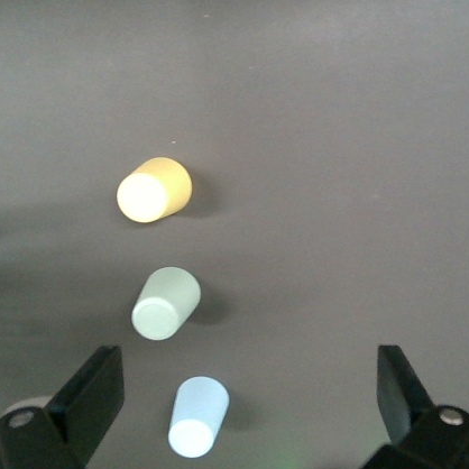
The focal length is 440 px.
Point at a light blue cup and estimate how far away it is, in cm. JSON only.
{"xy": [198, 416], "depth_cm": 56.0}
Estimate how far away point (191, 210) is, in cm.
57.8
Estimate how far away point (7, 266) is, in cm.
60.1
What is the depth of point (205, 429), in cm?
55.4
